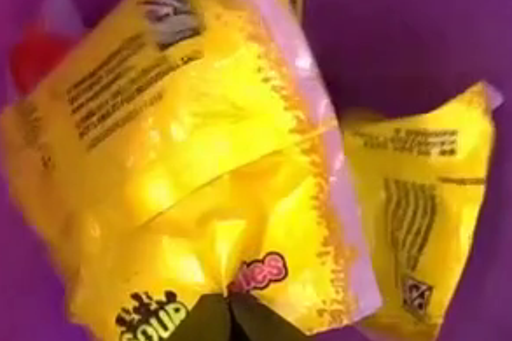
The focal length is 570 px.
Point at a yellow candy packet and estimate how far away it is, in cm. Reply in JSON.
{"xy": [170, 140], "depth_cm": 11.0}
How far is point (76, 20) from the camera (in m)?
0.13
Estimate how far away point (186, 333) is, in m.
0.09
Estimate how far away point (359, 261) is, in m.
0.11
